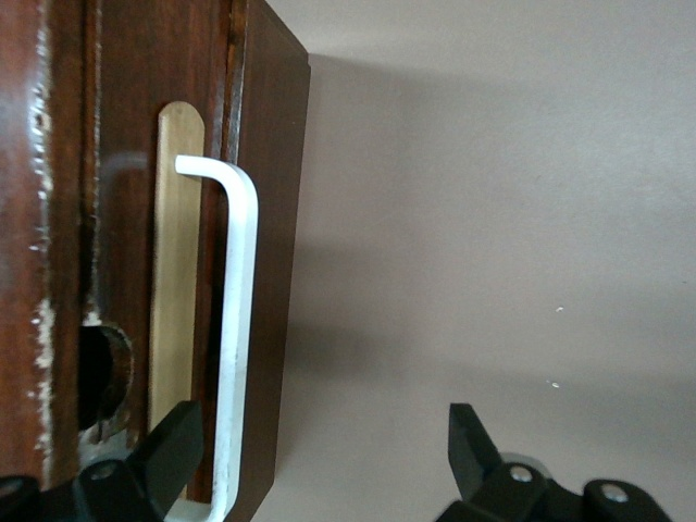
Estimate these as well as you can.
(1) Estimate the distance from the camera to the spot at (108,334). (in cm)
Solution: About 15.3 cm.
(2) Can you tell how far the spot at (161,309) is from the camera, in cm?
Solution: About 17.0 cm.
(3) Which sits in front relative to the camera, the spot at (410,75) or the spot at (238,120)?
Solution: The spot at (238,120).
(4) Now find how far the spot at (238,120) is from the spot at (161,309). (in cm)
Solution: About 9.8 cm.
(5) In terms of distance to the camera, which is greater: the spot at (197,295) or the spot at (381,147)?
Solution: The spot at (381,147).
